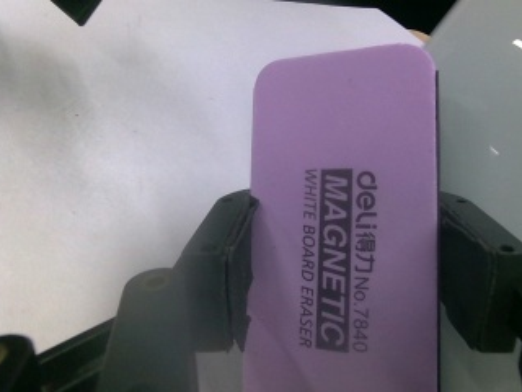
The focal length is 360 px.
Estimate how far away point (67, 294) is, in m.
0.125
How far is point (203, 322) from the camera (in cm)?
7.0
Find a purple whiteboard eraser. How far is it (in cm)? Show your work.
Pixel: (343, 296)
Opposite edges: (255, 218), (436, 218)
Apparent size = 436 - 255 = 181 px
True size ~ 4.2 cm
Depth = focal length * true size / apparent size = 360 * 4.2 / 181 = 8.4 cm
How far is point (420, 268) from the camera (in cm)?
7.4
